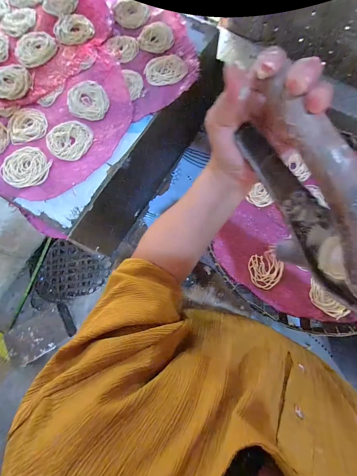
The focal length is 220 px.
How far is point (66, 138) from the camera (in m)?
0.385
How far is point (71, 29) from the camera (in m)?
0.432
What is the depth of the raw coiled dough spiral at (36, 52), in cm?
42.1
